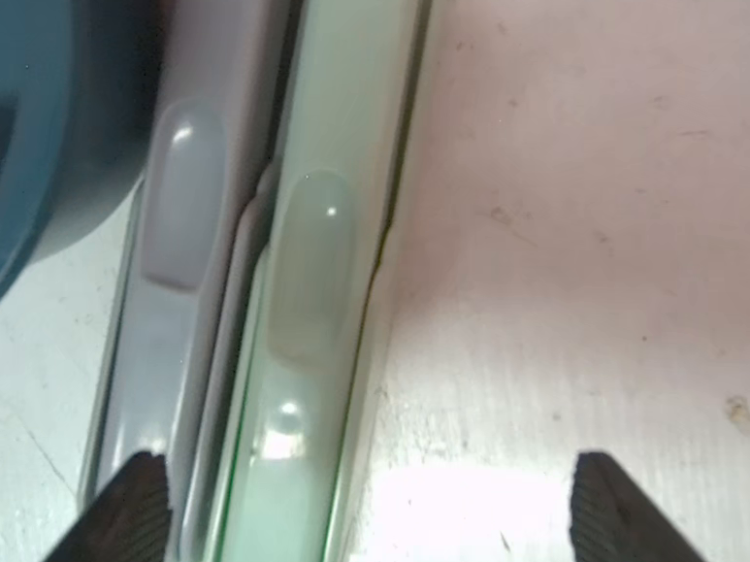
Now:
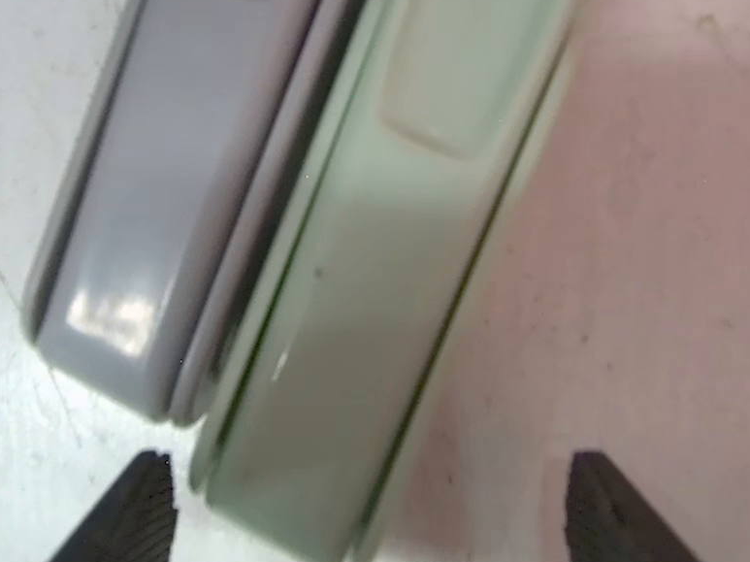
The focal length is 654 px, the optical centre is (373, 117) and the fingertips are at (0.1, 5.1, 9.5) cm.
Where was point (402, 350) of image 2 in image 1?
[313, 491]
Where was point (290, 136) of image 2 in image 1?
[224, 365]
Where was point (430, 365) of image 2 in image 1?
[332, 499]
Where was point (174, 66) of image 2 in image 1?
[147, 340]
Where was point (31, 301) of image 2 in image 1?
[83, 501]
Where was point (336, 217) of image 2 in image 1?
[257, 415]
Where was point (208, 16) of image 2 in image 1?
[162, 308]
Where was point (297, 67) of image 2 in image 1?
[220, 322]
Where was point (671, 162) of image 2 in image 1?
[494, 310]
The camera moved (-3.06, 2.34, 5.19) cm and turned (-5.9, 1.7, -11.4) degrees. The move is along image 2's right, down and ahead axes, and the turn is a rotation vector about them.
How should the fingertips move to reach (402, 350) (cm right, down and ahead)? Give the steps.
In image 1: (313, 491)
Lens distortion: small
With the camera's turn undone = (313, 491) rotated by (5.9, -1.7, 11.4) degrees = (234, 388)
Parallax in x = 234 − 402 = -168 px
Pixels from centre = 234 − 373 = -139 px
Depth = (focal length × move right − pixels from centre × move ahead) / parallax = (654 × (-3.06) − (-139) × 5.19) / (-168) = (-2001.24 − (-721.41)) / (-168) = -1279.83 / (-168) = 7.6 cm
Right of the camera ≈ 0.3 cm
Down from the camera ≈ 2.5 cm
From the fingertips = (right, down, depth) − fingertips = (0.3, 2.5, 7.6) − (0.1, 5.1, 9.5) = (0.2, -2.6, -1.9) cm
Between the fingers? no
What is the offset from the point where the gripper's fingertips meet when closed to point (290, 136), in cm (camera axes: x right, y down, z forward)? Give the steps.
In image 1: (224, 365)
Lens distortion: small, but non-square pixels can throw off triangulation
Depth ≈ 8.0 cm
Right of the camera = (x − centre x) × depth / focal length = (290 − 373) × 8.0 / 654 = -1.0 cm
Down from the camera = (y − centre y) × depth / focal length = (136 − 117) × 8.0 / 654 = 0.2 cm
From the fingertips = (right, down, depth) − fingertips = (-1.0, 0.2, 8.0) − (0.1, 5.1, 9.5) = (-1.1, -4.9, -1.5) cm
Between the fingers? no
